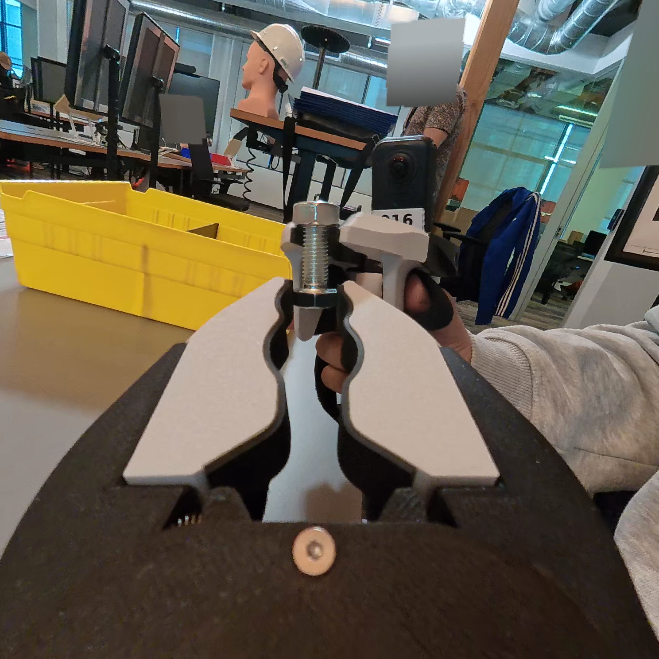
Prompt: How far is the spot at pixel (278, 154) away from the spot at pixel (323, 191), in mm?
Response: 842 mm

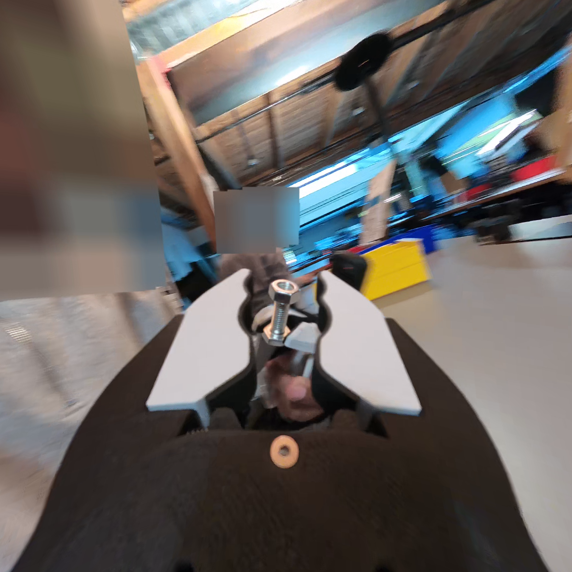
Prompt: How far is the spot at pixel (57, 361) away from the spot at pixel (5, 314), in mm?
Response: 59 mm

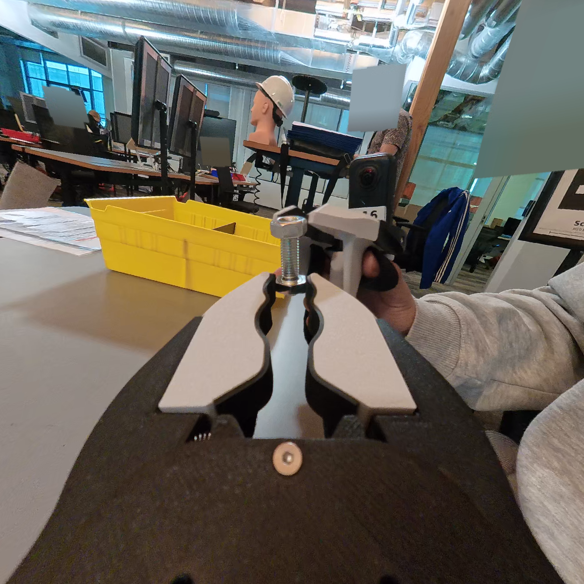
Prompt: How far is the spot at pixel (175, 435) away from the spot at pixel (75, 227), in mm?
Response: 662 mm

